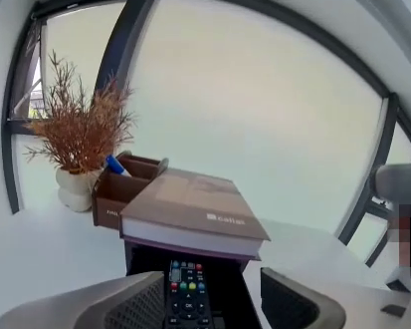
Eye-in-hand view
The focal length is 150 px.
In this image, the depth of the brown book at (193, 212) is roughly 18.2 cm.
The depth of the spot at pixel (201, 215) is 17.9 cm.
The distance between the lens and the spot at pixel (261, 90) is 71.4 cm.
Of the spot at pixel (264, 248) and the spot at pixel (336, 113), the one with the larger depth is the spot at pixel (336, 113).
